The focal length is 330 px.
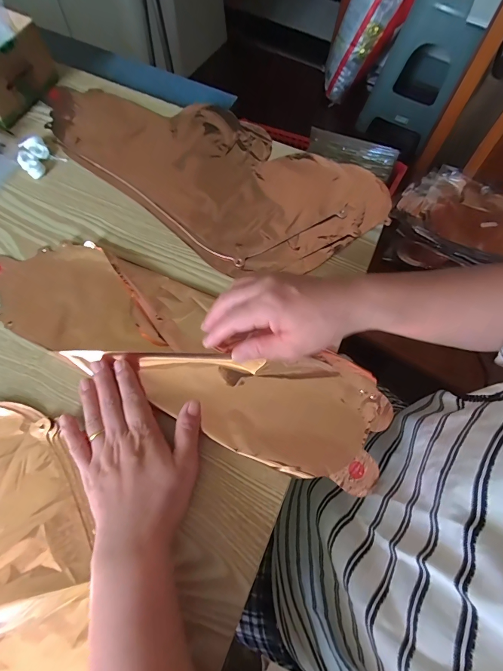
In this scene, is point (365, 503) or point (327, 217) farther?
point (327, 217)

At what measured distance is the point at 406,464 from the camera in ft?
1.000

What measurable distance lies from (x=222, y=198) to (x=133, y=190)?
116mm

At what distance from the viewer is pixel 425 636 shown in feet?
0.611

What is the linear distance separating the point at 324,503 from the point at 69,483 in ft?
0.799

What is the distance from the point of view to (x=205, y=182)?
0.430 metres

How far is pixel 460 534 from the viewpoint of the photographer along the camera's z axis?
0.669 ft

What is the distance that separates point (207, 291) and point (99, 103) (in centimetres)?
35.7

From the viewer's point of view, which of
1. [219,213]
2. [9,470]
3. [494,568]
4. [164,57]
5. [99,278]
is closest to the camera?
[494,568]

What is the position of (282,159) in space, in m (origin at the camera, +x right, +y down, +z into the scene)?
(0.043, -0.248, 0.461)

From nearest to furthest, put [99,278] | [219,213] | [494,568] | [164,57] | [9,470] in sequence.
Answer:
1. [494,568]
2. [9,470]
3. [99,278]
4. [219,213]
5. [164,57]

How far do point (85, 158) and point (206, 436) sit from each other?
1.332 ft

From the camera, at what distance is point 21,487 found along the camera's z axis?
0.950ft

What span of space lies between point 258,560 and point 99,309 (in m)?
0.288

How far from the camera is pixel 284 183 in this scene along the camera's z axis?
0.445 m

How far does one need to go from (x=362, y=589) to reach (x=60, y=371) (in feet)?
1.070

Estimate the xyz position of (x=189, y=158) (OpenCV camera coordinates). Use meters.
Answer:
(-0.084, -0.240, 0.443)

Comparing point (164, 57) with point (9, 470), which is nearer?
point (9, 470)

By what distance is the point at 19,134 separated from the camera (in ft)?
1.496

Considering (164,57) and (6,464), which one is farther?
(164,57)

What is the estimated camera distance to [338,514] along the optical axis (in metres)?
0.311

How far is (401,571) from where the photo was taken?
226 millimetres

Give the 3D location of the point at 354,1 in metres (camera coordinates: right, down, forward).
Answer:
(0.463, -1.500, 1.465)
